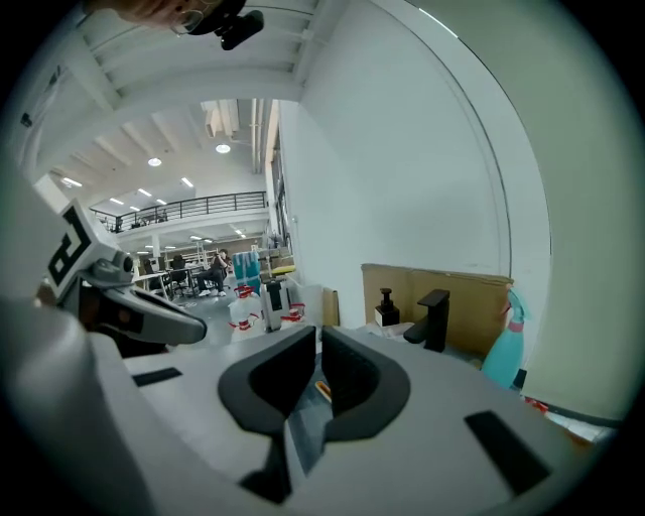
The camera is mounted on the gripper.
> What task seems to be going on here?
A gripper with black jaws is being held or moved near some bottles and a cardboard box, perhaps to pick something up, but the exact task isn't clear.
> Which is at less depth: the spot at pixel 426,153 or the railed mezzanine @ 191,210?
The spot at pixel 426,153 is nearer the lens.
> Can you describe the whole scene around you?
Black gripper jaws are in the foreground, with several bottles and a piece of cardboard beyond them, next to a white wall. Behind is a large, bright indoor space with desks, a seated person and an upper level with a railing. Part of someone's face shows at the top of the view.
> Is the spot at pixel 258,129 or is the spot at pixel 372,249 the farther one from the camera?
It's the spot at pixel 258,129.
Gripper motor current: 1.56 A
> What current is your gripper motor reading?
My gripper motor current reads 1.56 A.
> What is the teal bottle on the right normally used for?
Spraying liquid, such as cleaner
